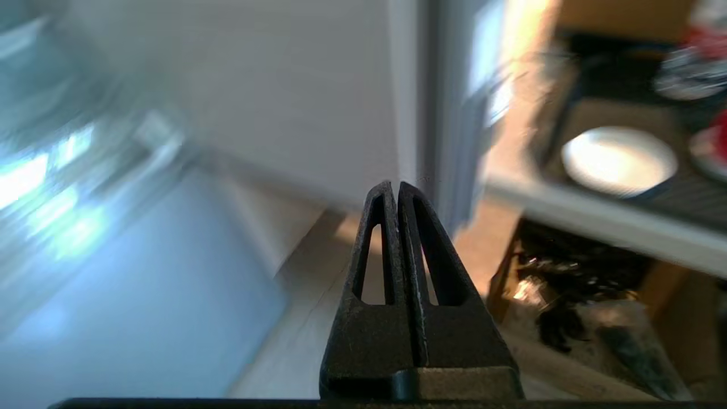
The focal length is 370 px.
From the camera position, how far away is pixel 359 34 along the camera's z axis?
0.303m

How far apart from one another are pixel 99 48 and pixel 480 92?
575mm

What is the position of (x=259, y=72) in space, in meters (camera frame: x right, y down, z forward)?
(-0.115, -0.145, 0.398)

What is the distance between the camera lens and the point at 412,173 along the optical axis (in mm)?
390

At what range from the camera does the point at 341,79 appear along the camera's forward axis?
34.7 cm

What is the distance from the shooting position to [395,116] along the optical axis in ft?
1.136

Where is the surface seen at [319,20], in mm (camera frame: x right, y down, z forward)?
(-39, -159, 312)

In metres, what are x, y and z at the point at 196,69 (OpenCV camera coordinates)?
(-0.210, -0.170, 0.456)

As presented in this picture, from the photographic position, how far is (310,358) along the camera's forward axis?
116.4 centimetres

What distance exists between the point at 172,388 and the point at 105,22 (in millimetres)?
871

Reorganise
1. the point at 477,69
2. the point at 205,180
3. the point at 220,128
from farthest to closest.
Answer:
the point at 205,180 → the point at 220,128 → the point at 477,69

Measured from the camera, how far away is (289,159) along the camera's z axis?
0.483m

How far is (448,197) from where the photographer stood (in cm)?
40.3

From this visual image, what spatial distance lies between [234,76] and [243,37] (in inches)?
2.57

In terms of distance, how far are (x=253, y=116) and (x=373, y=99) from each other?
0.619ft

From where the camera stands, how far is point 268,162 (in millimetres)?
517

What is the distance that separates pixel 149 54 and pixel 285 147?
230 mm

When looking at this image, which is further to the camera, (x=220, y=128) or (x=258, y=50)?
(x=220, y=128)

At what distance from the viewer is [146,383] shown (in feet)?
2.841

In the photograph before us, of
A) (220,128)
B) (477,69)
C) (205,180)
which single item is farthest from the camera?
(205,180)

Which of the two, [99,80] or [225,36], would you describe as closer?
[225,36]

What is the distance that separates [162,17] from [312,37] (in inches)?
8.71
